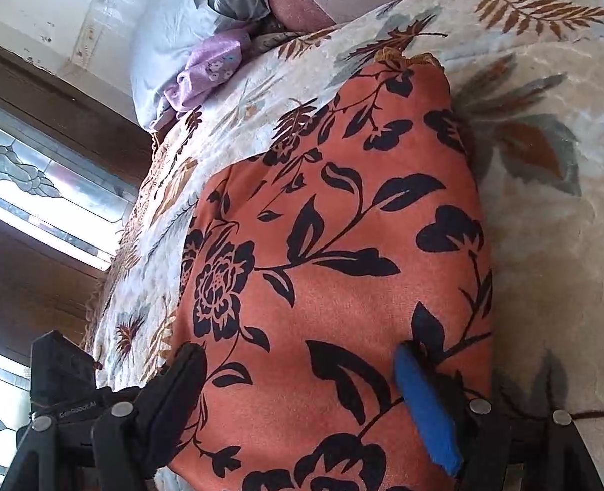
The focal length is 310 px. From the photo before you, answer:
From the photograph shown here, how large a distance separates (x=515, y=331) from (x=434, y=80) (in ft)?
0.455

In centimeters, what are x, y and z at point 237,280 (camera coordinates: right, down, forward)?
(-3.8, 2.0, 17.8)

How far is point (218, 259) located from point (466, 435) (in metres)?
0.180

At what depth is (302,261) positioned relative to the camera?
0.150 metres

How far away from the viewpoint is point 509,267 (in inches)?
4.58

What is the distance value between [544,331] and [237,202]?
21.5 centimetres

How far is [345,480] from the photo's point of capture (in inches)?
3.49

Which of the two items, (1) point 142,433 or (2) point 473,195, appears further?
(2) point 473,195

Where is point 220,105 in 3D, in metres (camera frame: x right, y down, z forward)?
(-0.153, -0.267, 0.532)

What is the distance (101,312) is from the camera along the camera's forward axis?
0.533 m

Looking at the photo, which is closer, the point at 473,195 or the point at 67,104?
the point at 473,195

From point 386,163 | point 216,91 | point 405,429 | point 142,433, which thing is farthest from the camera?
point 216,91

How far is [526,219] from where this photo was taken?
11.8 centimetres

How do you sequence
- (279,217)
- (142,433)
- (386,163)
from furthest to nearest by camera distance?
(279,217), (386,163), (142,433)

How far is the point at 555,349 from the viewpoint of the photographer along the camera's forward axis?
0.087 metres

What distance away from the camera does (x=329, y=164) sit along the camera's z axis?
172 millimetres

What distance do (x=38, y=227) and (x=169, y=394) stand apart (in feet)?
3.525

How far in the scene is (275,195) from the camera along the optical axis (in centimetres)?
19.7

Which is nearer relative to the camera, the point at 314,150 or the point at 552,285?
the point at 552,285

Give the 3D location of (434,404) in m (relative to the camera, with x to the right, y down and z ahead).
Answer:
(0.038, 0.044, 0.073)

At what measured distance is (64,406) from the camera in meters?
0.142

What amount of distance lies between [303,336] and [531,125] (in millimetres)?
173

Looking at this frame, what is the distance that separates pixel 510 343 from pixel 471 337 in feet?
0.096
